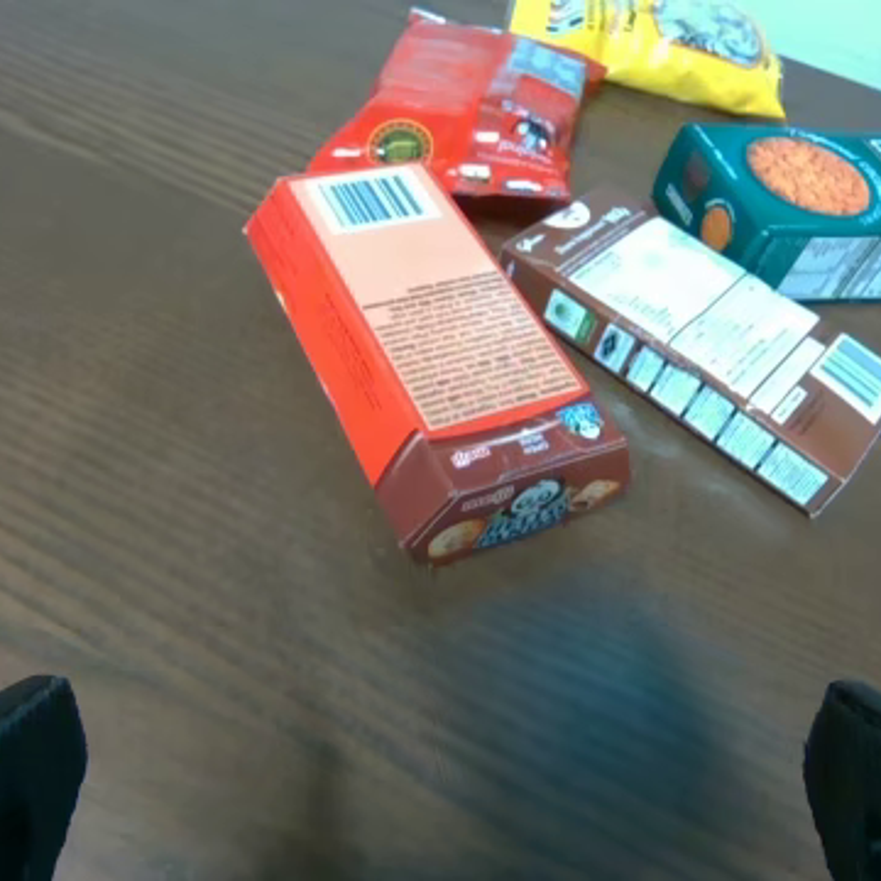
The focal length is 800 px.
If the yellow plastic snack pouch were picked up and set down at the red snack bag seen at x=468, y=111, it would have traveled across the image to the left.
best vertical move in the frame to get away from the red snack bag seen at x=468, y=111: down
